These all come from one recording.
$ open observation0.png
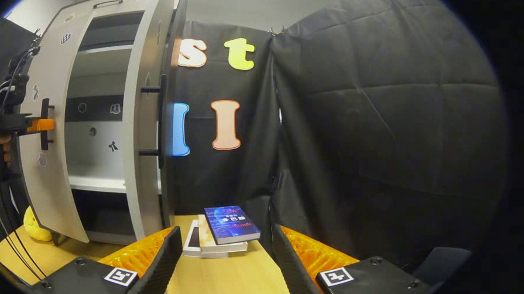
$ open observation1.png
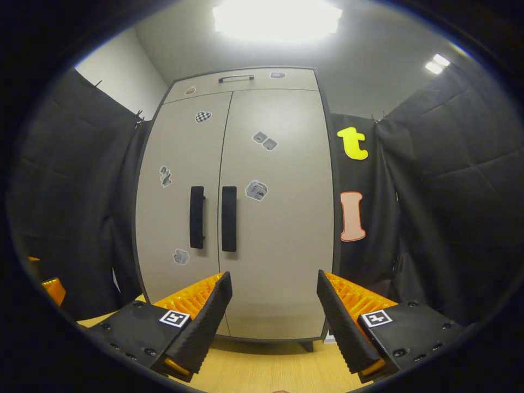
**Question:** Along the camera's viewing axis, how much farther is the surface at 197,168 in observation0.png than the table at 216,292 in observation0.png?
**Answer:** Approximately 601 mm.

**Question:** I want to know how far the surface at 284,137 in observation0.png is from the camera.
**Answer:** It's about 1130 mm away.

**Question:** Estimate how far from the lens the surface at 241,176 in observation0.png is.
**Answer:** Roughly 1185 mm from the viewpoint.

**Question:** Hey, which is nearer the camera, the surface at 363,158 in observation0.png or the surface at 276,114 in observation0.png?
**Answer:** The surface at 363,158 in observation0.png, I think.

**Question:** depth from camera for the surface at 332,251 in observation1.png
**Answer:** The surface at 332,251 in observation1.png sits about 335 mm away.

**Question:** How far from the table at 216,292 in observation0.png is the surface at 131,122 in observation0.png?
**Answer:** Close to 646 mm.

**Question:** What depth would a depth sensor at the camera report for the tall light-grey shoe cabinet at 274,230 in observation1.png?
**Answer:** About 355 mm.

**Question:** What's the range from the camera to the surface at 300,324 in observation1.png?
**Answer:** It's 313 mm away.

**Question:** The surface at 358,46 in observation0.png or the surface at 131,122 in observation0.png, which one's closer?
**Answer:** The surface at 131,122 in observation0.png is the nearer one.

